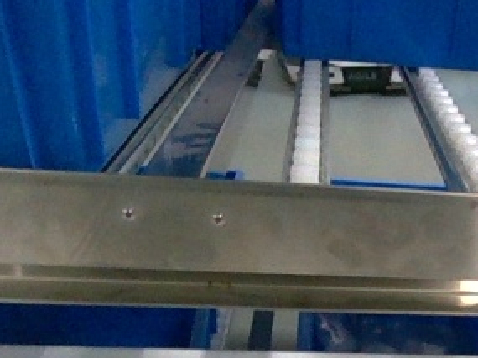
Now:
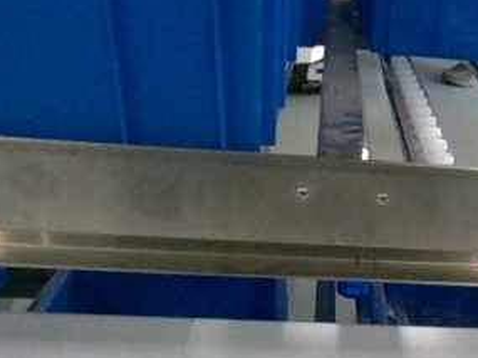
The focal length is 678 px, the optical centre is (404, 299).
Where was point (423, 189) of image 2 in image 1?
[262, 208]
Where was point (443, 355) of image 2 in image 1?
out of view
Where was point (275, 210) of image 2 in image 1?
[101, 233]
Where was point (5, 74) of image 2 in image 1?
out of view
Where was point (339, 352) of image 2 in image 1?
out of view
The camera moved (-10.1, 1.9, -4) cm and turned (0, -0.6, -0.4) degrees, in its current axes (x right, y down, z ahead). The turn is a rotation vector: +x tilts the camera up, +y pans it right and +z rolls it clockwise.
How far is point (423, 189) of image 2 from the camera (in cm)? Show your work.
Same point in image 1: (262, 208)
Lens distortion: small
With the camera's turn undone = (262, 208) rotated by (0, 0.6, 0.4) degrees = (270, 207)
Disparity in x = 270 - 423 = -153 px
Pixels from centre = 270 - 404 = -134 px
Depth = (focal length * move right - pixels from centre * move ahead) / disparity = (678 * (-10.1) - (-134) * (-4)) / (-153) = (-6847.8 - 536) / (-153) = -7383.8 / (-153) = 48.3 cm
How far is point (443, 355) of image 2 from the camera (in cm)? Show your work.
Same point in image 1: out of view, so can't triangulate
Estimated depth: about 58.5 cm
